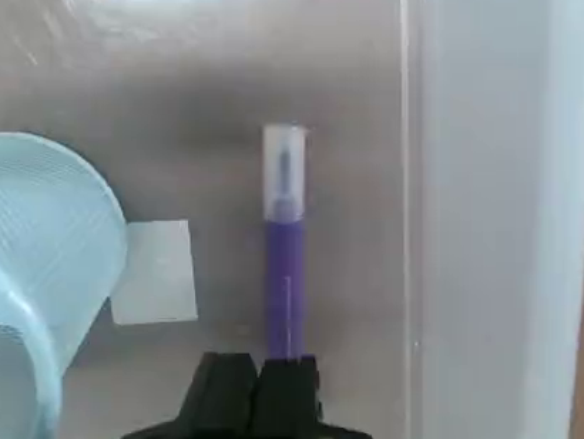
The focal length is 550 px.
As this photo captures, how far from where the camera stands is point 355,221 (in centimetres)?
22.9

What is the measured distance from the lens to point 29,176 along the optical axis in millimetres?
170

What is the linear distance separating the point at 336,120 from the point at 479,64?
0.060 m

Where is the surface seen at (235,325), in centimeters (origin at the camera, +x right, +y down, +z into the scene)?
(-2.4, 4.6, 24.0)

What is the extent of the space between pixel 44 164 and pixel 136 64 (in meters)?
0.049

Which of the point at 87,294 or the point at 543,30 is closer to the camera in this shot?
the point at 87,294

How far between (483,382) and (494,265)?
6.0 centimetres

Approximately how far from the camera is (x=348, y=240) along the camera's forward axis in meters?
0.231

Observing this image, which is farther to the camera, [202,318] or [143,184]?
[202,318]

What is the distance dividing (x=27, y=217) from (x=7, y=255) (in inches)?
0.87

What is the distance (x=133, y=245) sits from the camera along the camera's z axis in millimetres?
223

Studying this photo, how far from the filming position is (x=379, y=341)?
24.9 cm

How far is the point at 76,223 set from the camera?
0.576 feet

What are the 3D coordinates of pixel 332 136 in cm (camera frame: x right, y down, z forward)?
(1.6, -3.3, 21.6)

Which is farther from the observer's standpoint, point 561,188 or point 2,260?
point 561,188

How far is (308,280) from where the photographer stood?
236mm

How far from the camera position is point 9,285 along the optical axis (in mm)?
126

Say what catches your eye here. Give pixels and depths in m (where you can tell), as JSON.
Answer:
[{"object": "blue cup", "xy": [70, 214], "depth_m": 0.175}, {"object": "small white label", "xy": [155, 274], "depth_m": 0.228}, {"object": "purple marker", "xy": [284, 285], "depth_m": 0.234}, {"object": "clear plastic box", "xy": [524, 220]}]
